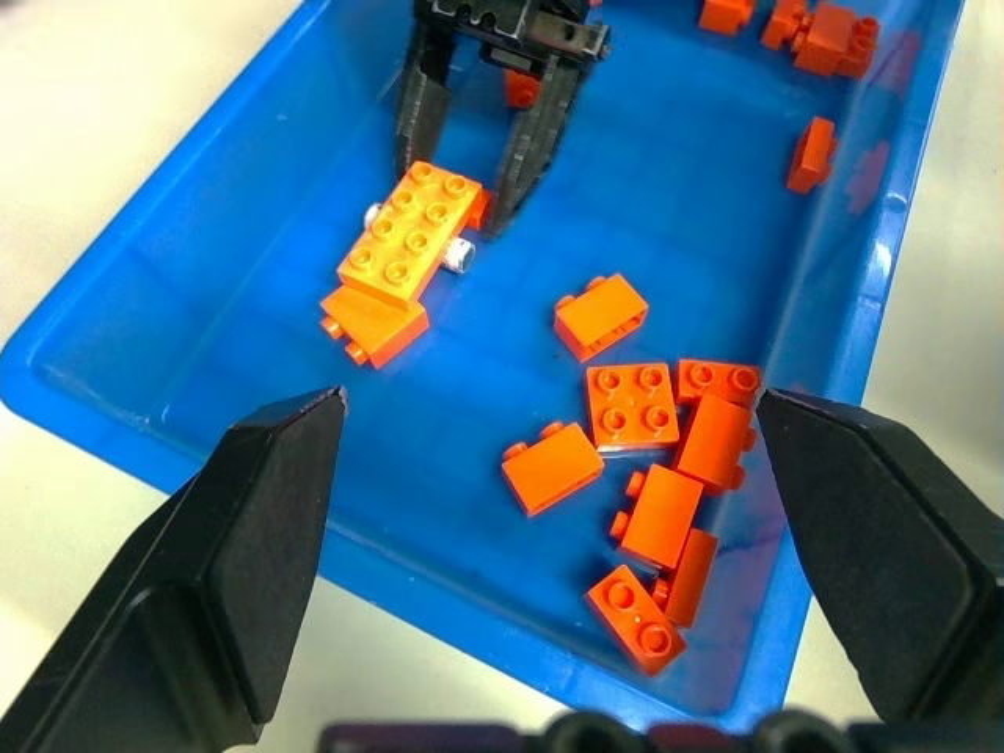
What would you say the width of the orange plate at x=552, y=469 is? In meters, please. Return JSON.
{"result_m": 0.019}
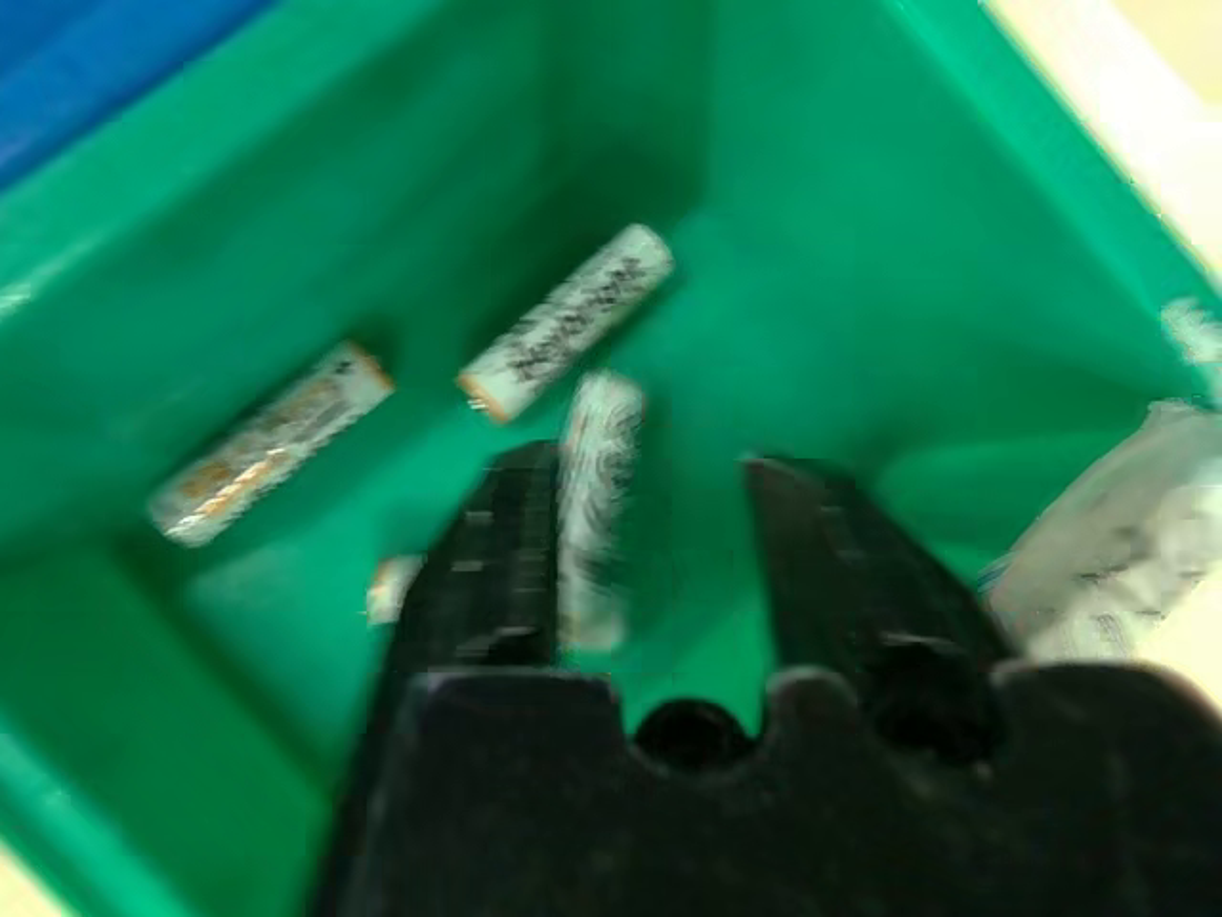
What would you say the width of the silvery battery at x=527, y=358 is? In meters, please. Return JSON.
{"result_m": 0.013}
